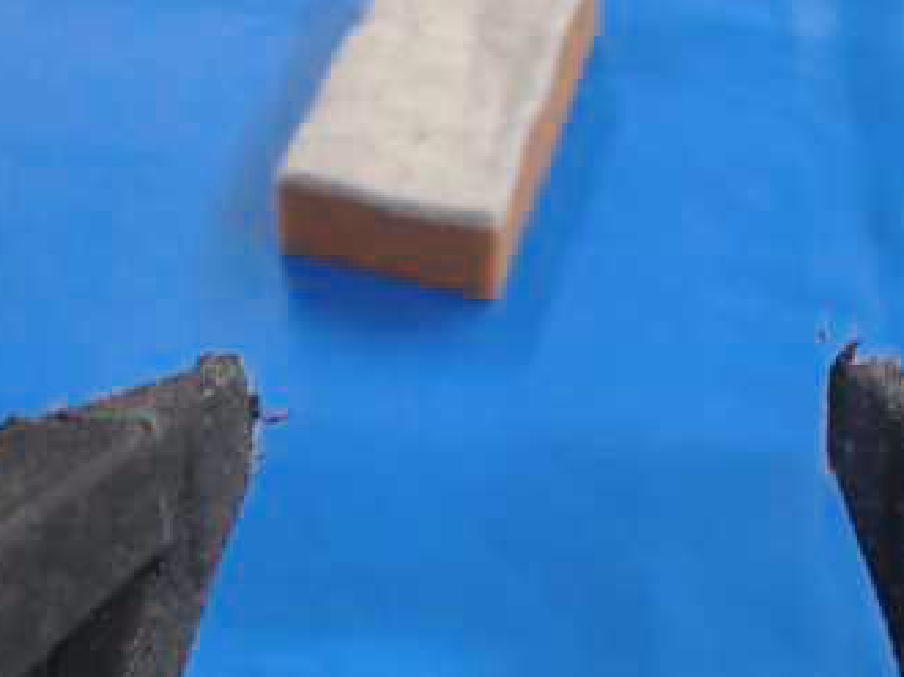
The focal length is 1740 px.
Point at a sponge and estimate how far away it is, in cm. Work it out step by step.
Pixel: (445, 94)
Edges: (333, 59), (556, 143)
Span in pixels = √((556 - 333)² + (143 - 59)²) = 238 px
True span ≈ 6.1 cm
Depth = focal length × true span / span in pixels = 1740 × 6.1 / 238 = 44.6 cm
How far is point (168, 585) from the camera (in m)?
0.145
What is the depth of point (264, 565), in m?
0.374
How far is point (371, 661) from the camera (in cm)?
36.1
